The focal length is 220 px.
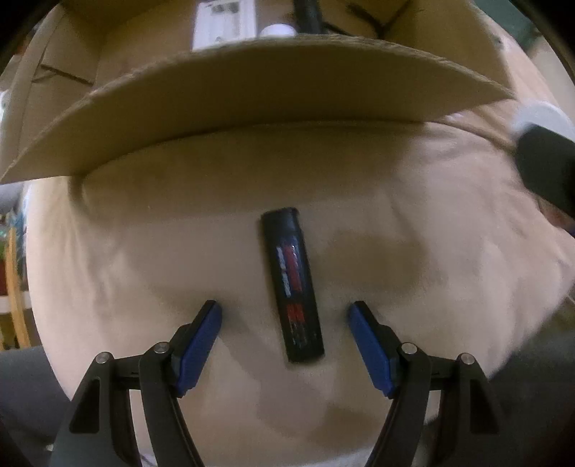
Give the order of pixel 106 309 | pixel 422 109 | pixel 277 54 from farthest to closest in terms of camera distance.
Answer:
pixel 106 309 → pixel 422 109 → pixel 277 54

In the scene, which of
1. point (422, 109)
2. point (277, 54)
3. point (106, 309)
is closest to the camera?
point (277, 54)

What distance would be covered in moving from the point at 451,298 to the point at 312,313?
0.306 ft

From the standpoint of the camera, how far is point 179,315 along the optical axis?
0.11 metres

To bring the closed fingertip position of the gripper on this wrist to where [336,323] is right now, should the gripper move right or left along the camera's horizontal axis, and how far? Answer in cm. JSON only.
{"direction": "right", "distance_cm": 2.8}

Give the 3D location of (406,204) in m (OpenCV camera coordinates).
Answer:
(0.072, -0.024, 0.116)

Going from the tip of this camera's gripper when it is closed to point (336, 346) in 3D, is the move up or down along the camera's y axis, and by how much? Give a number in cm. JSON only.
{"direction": "down", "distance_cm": 2.2}

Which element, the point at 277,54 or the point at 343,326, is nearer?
the point at 277,54

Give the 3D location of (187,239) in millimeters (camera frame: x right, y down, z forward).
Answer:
(-55, -3, 117)

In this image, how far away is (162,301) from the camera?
0.12 metres

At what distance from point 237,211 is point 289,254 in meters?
0.04

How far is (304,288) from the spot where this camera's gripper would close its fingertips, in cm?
2.8

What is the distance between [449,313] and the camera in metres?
0.11

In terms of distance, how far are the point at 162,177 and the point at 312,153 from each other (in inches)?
3.64

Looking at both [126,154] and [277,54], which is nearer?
[277,54]

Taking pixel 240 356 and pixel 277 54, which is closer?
pixel 277 54

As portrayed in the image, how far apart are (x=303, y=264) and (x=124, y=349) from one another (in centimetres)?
13.9

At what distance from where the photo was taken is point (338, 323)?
0.369 ft

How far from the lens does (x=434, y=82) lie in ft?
0.17

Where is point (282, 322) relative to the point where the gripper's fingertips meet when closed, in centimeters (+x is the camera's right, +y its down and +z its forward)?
(-0.1, 0.6, -2.1)

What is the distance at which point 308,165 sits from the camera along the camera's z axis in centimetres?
11.8

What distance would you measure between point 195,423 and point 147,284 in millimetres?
104

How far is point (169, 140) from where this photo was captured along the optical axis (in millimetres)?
119

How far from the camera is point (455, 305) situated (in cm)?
10.9

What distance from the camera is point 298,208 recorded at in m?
0.12

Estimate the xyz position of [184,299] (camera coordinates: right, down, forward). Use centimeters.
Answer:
(-5.7, 3.1, 11.5)

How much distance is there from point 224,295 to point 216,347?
1.24 inches
